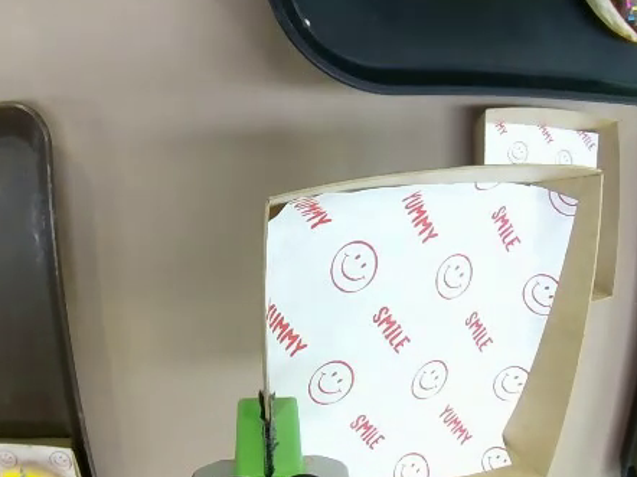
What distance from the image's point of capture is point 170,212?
33.3 cm

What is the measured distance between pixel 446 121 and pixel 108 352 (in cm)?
28.9

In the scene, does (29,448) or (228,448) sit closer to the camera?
(29,448)

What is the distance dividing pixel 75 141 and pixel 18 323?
0.431ft

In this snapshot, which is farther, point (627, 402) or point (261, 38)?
point (627, 402)

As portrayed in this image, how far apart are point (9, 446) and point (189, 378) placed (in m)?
0.142

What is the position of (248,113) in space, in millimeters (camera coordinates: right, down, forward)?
(-45, -83, 335)

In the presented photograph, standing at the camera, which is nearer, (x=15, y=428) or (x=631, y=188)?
(x=15, y=428)

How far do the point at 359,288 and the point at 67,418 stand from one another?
277 millimetres

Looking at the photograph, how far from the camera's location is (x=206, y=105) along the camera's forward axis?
32.8cm

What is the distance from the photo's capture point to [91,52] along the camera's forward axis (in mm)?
307

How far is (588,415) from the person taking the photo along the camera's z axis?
441 millimetres

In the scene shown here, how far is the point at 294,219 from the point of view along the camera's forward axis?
15.4 centimetres

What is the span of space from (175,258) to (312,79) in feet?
0.494

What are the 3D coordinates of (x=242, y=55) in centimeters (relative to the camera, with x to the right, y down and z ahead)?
(-4.8, -12.1, 32.9)

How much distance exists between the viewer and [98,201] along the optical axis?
32.1 centimetres

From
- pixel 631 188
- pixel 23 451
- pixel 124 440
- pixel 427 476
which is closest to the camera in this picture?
pixel 427 476

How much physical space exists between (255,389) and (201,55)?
235 millimetres

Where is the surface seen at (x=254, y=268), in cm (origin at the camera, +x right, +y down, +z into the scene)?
(-4.3, 2.0, 34.9)

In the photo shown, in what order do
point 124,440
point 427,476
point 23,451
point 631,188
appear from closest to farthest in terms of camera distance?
point 427,476, point 23,451, point 124,440, point 631,188

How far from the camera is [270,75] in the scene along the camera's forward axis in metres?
0.335

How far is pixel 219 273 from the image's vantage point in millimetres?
345

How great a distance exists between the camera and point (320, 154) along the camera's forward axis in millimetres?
349
